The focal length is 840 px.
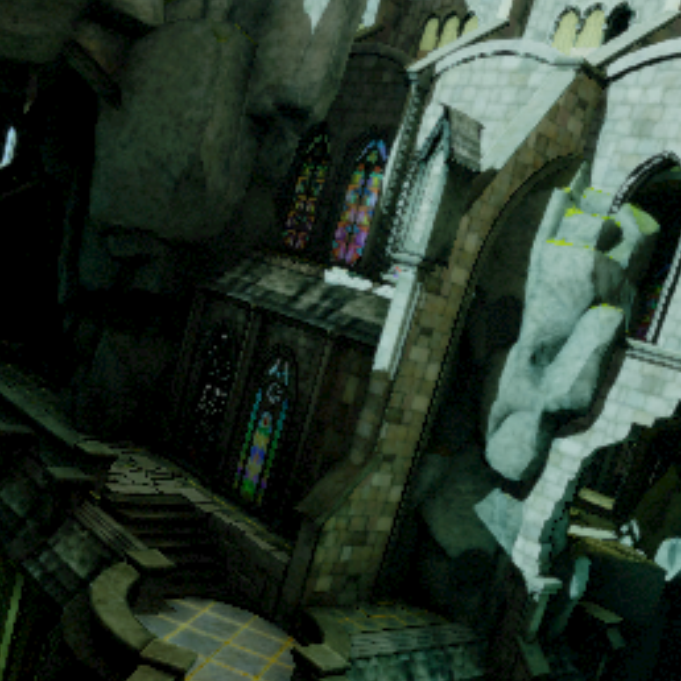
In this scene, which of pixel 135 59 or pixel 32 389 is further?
pixel 32 389

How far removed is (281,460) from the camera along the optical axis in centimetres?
2376

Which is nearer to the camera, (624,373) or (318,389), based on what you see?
(624,373)

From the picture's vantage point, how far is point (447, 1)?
3233 cm

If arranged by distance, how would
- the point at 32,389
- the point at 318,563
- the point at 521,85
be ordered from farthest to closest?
the point at 32,389 > the point at 521,85 > the point at 318,563

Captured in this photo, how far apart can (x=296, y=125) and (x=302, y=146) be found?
4.03 metres

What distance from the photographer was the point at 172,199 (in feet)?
85.7

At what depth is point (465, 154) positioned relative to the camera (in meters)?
20.3

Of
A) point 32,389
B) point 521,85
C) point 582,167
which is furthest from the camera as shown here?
point 32,389

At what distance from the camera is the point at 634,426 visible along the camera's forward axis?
20632 millimetres

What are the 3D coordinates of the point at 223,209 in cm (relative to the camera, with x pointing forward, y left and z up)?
(2721, 372, 396)

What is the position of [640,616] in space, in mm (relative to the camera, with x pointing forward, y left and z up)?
(29535, -10756, -9994)

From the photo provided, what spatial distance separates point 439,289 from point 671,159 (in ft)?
21.3

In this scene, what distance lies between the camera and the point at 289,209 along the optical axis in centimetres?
3199

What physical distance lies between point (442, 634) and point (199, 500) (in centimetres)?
785

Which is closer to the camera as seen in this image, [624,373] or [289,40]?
[624,373]

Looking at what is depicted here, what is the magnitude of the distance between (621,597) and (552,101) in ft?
57.0

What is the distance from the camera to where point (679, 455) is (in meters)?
38.8

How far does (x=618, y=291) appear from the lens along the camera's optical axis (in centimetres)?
2151

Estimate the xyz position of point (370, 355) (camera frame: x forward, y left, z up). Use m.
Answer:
(21.84, -0.77, -0.47)

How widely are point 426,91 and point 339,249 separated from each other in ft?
79.1

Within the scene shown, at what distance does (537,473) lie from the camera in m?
22.1

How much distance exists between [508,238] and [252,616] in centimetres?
1174
